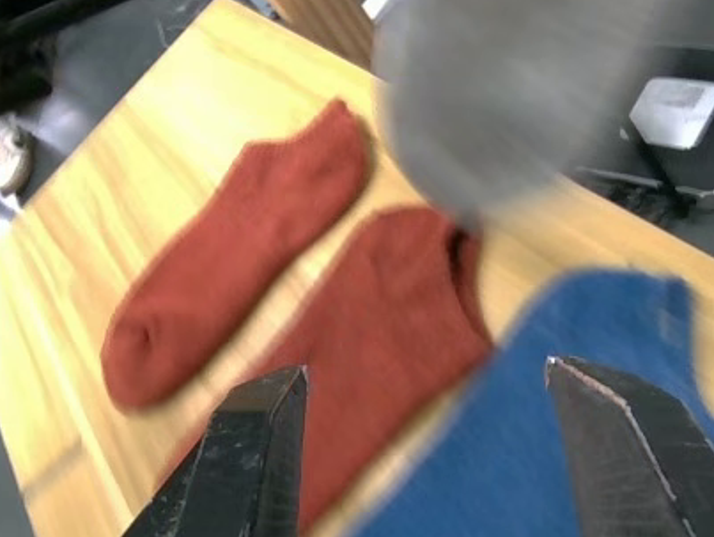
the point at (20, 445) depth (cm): 38.9
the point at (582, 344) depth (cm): 25.4
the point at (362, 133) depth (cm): 36.7
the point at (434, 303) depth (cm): 29.7
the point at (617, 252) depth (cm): 26.9
